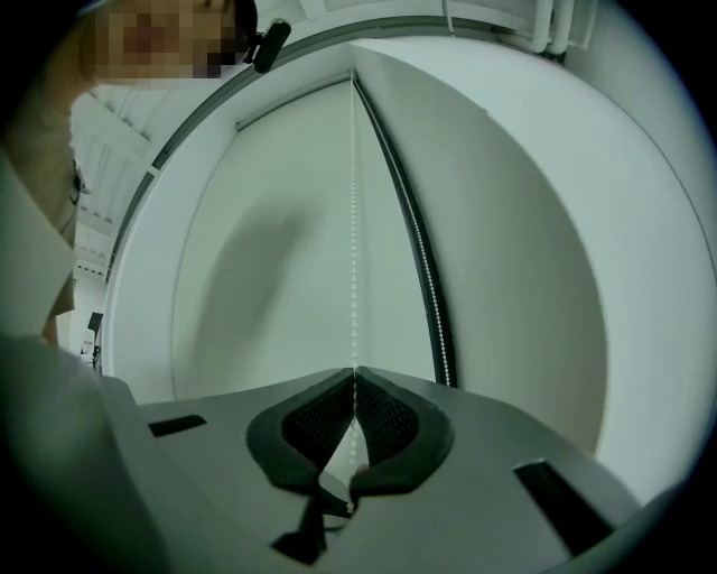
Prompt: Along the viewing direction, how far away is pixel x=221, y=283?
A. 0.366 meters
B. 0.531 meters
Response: A

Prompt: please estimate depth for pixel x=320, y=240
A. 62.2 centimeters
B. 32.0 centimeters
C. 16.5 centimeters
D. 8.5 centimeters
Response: B

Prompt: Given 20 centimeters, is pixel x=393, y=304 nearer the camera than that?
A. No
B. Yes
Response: A

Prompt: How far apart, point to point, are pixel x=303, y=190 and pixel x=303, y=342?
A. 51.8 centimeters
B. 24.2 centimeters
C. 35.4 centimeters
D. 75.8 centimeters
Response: C

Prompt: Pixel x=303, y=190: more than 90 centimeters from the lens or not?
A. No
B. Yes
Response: A

